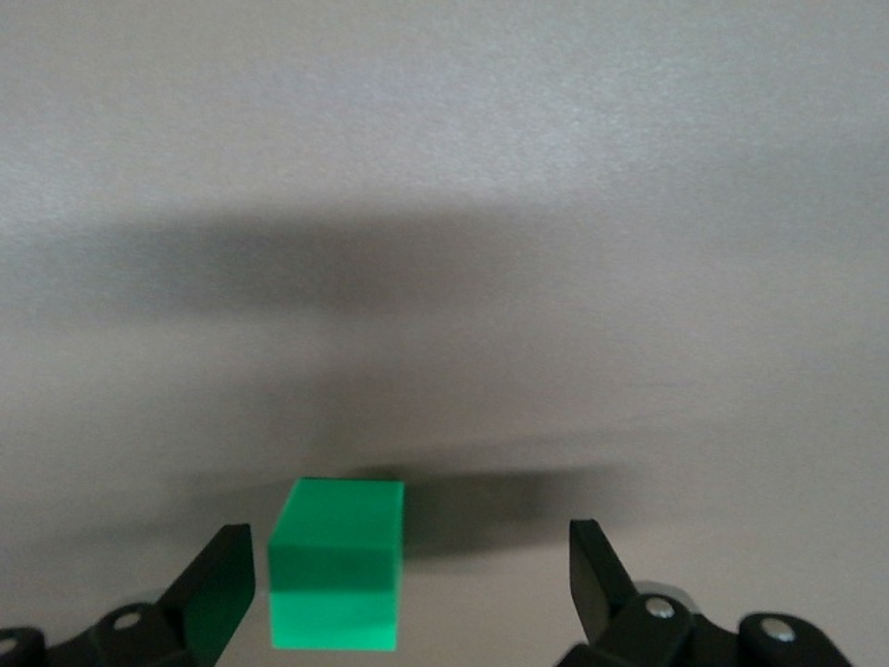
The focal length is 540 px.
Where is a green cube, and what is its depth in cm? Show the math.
Position in the image: (335, 545)
Endpoints: (268, 562), (400, 566)
Span in pixels = sqrt((400 - 268)**2 + (566 - 562)**2) = 132 px
True span ~ 3.5 cm
Distance from the camera = focal length * true span / span in pixels = 540 * 3.5 / 132 = 14.3 cm
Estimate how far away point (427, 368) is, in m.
0.165
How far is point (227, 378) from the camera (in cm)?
16.5
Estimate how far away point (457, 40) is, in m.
0.141
